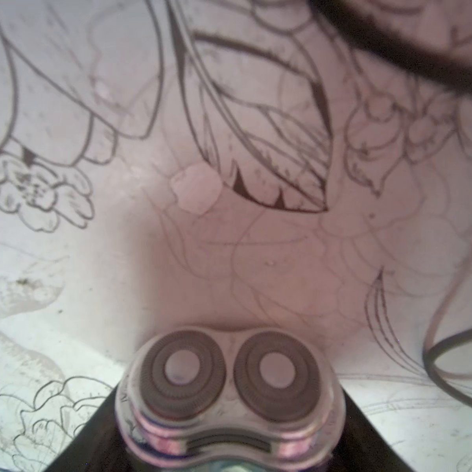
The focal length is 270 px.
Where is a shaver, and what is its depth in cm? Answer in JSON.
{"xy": [227, 400], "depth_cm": 5.9}
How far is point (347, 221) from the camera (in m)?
0.07
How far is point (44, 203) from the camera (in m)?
0.07
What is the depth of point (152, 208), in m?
0.07
